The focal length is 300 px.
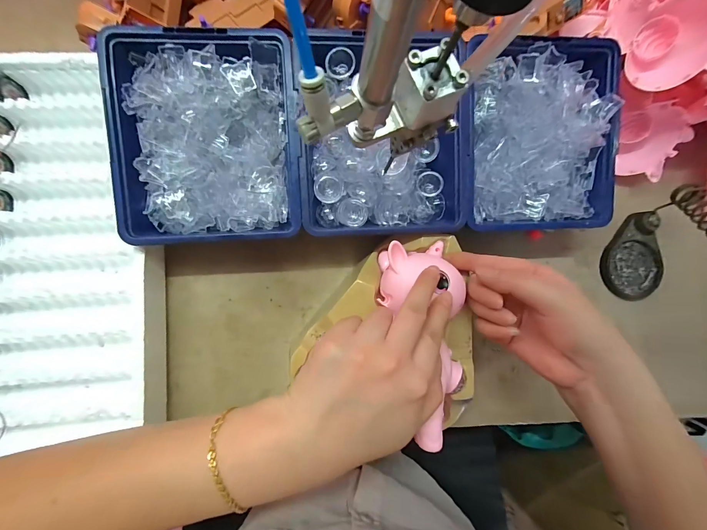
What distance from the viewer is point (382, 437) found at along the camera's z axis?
17.6 cm

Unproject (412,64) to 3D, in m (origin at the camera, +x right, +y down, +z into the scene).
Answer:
(0.022, -0.076, 0.114)

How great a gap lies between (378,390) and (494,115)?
0.846 ft

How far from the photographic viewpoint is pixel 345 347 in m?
0.179

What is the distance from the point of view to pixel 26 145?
26.4cm

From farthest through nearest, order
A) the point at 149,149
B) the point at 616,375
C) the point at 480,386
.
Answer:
1. the point at 480,386
2. the point at 149,149
3. the point at 616,375

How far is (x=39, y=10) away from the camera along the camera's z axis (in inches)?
12.00

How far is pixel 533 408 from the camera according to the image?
310 mm

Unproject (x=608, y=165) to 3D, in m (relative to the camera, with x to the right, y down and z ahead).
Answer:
(0.237, -0.093, 0.280)

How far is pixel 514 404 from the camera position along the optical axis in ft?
1.039

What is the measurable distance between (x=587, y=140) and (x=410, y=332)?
0.796ft

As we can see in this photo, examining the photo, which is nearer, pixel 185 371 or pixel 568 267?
pixel 185 371

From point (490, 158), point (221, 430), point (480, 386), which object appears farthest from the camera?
point (480, 386)

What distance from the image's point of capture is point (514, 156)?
27.8cm

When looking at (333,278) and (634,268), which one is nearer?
(333,278)

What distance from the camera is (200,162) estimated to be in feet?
0.823

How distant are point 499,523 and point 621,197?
43.6 cm

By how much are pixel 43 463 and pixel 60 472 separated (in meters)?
0.010

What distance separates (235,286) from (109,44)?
212 mm

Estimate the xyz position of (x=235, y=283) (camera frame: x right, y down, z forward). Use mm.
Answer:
(-116, 18, 297)

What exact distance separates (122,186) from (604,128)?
1.346ft

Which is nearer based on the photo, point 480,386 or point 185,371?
point 185,371

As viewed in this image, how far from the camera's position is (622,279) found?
1.104ft
